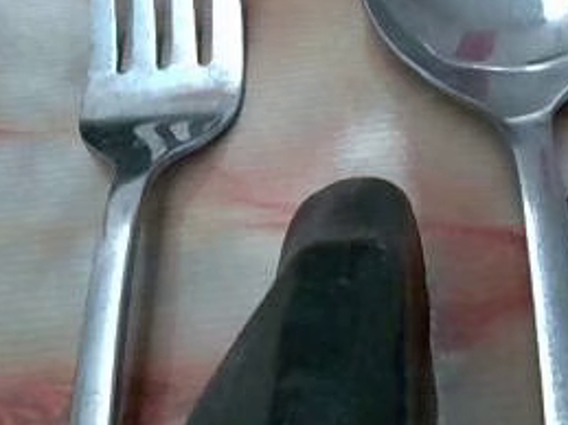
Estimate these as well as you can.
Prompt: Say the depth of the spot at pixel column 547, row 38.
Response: Its depth is about 12.1 centimeters.

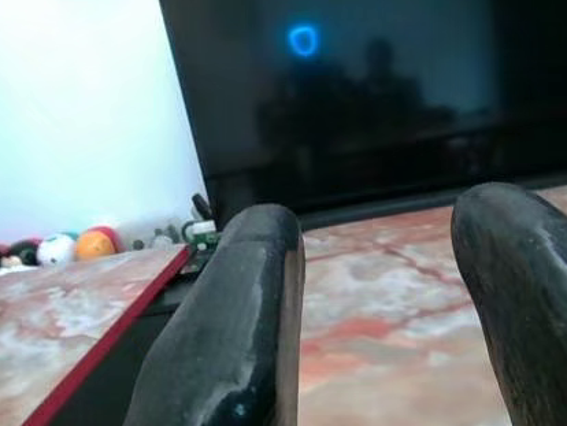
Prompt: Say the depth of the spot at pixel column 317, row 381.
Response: Its depth is about 42.3 centimeters.

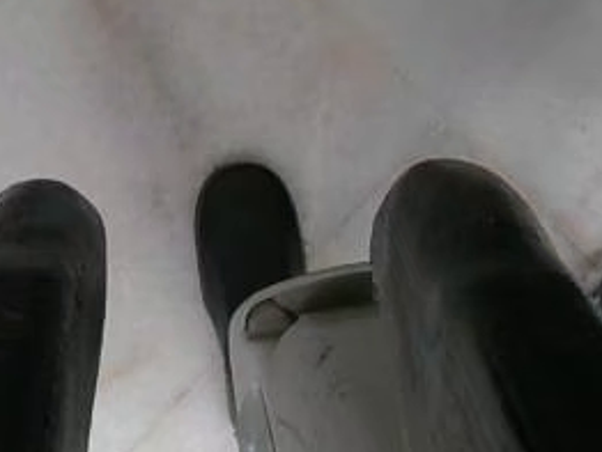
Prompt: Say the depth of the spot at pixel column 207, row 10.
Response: Its depth is about 62.3 centimeters.

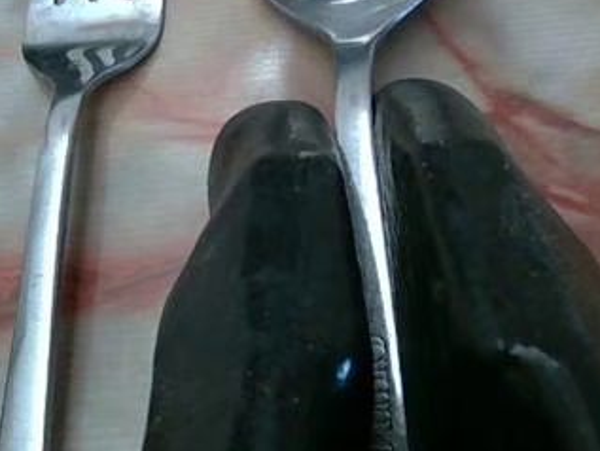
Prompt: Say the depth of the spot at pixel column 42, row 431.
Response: Its depth is about 8.9 centimeters.

